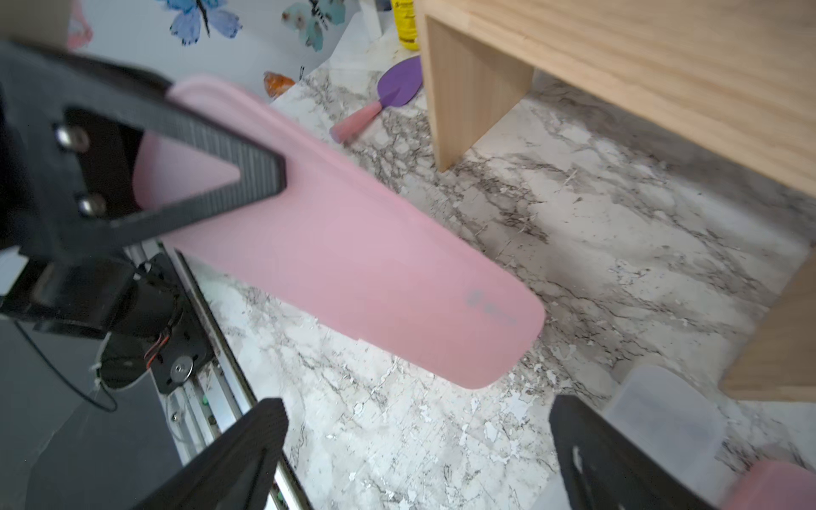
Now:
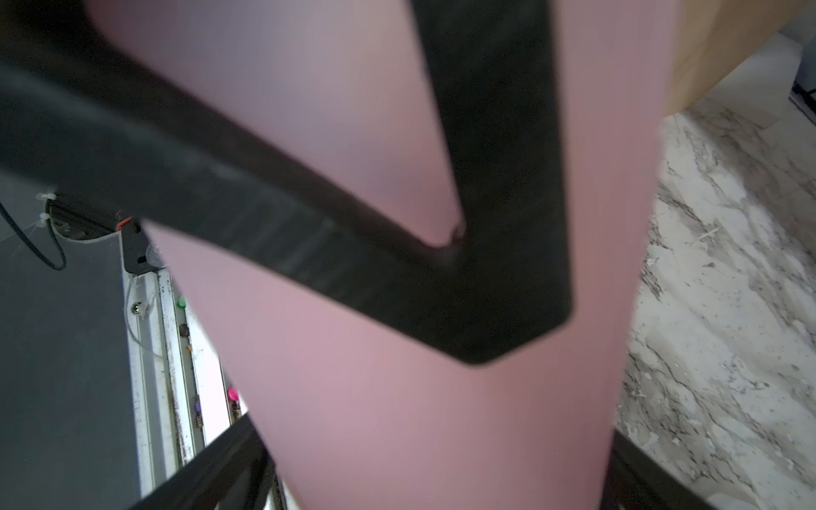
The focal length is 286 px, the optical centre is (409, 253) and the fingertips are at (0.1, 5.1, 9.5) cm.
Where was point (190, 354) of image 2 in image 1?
[220, 434]
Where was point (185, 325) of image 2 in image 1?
[212, 416]
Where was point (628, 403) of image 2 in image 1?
[546, 330]
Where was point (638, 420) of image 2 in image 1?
[556, 340]
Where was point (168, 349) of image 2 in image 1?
[203, 437]
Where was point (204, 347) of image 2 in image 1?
[226, 415]
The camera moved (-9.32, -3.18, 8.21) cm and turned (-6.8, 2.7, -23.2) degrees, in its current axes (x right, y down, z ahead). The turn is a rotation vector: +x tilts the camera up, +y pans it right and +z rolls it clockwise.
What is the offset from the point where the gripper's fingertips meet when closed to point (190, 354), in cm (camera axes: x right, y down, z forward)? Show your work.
In image 1: (220, 434)
Lens distortion: small, but non-square pixels can throw off triangulation
Estimated depth ≈ 25.1 cm
Right of the camera ≈ -19.4 cm
Down from the camera ≈ 8.3 cm
From the fingertips = (right, down, depth) - fingertips = (-19.4, 8.3, 25.1) - (0.1, 5.1, 9.5) = (-19.5, 3.2, 15.6) cm
Between the fingers? no
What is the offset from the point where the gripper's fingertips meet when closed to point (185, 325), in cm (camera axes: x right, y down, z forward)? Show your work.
In image 1: (212, 416)
Lens distortion: small, but non-square pixels can throw off triangulation
Estimated depth ≈ 25.8 cm
Right of the camera ≈ -20.4 cm
Down from the camera ≈ 6.1 cm
From the fingertips = (right, down, depth) - fingertips = (-20.4, 6.1, 25.8) - (0.1, 5.1, 9.5) = (-20.5, 1.0, 16.3) cm
Between the fingers? no
